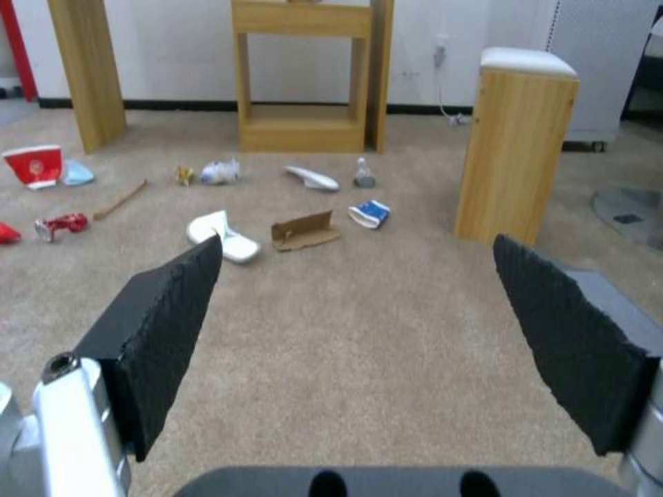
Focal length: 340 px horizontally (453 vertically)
Tell me: the surface at (175, 214) or the surface at (233, 377), which is nearer the camera?
Answer: surface at (233, 377)
Tell me: the surface at (481, 227) or the surface at (257, 30), which is nearer the camera?
Answer: surface at (481, 227)
Tell me: the surface at (632, 130) or the surface at (506, 219), which is nearer the camera?
Answer: surface at (506, 219)
In this picture, how far from the camera is the surface at (178, 124) in inches?
Answer: 72.9
